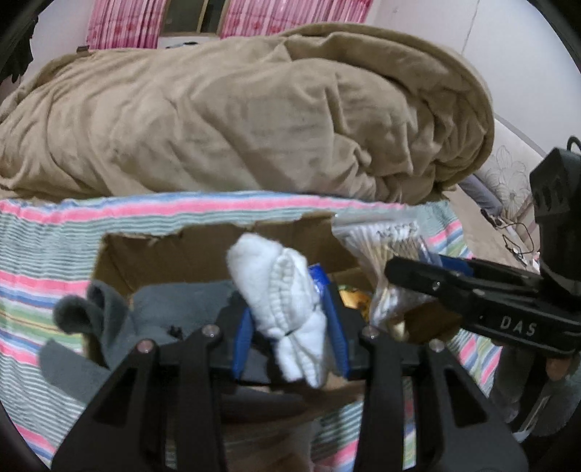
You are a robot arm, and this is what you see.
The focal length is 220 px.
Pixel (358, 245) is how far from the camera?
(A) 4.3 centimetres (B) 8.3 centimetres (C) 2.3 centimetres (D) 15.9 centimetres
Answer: D
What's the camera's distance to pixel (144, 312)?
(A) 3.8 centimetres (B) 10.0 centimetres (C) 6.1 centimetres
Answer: B
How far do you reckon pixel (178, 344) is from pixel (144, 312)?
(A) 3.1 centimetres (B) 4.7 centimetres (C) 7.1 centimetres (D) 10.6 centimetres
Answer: B
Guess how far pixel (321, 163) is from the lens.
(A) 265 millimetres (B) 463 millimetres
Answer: A
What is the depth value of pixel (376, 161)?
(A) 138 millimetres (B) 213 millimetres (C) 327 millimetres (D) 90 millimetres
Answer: C
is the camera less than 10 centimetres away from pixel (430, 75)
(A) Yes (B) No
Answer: B
